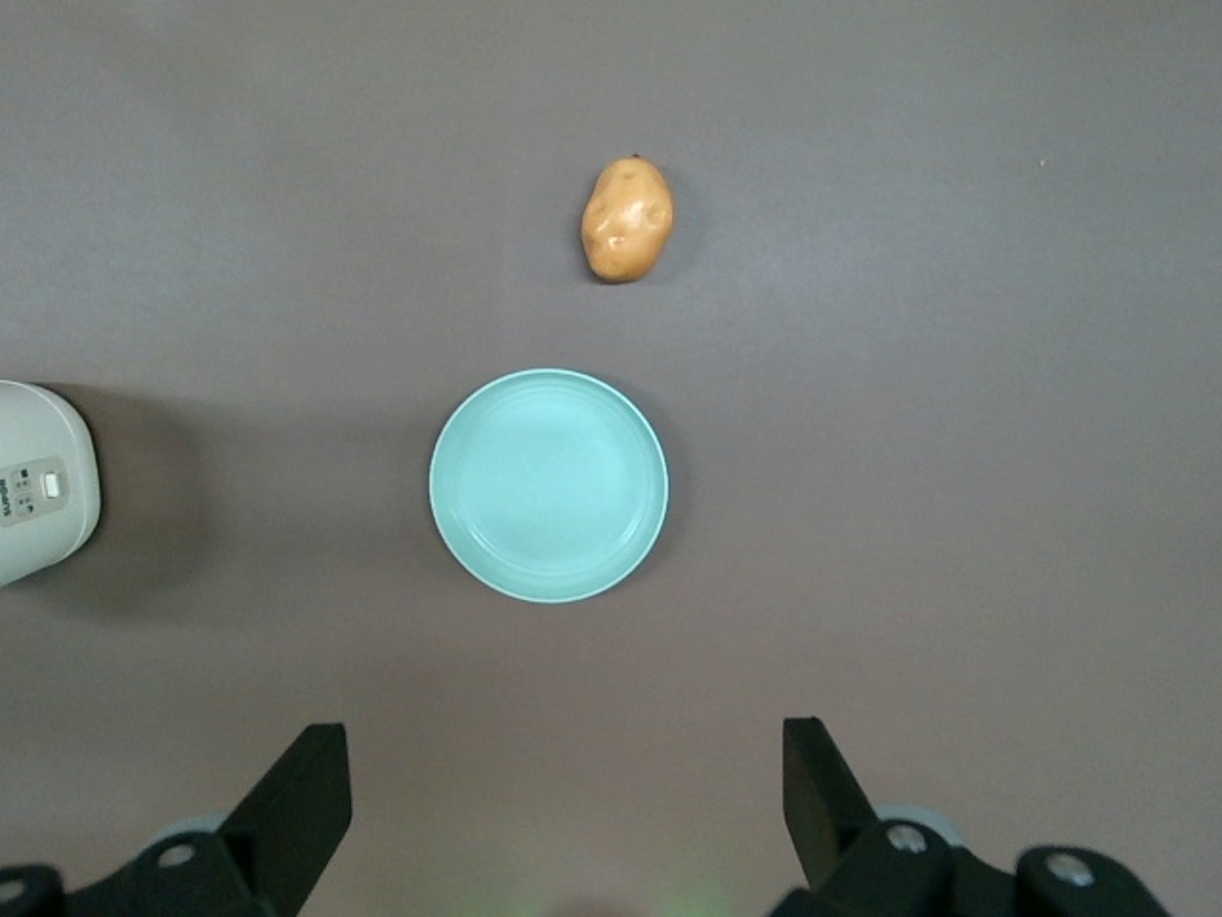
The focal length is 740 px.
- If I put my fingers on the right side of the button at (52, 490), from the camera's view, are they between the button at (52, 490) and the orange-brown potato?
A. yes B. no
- A. yes
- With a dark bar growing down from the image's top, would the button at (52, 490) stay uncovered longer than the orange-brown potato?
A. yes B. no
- A. yes
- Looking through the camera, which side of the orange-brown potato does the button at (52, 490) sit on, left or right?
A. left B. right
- A. left
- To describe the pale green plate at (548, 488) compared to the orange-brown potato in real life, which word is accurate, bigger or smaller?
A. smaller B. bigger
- B. bigger
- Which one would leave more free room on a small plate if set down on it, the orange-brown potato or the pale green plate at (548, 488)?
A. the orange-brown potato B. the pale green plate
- A. the orange-brown potato
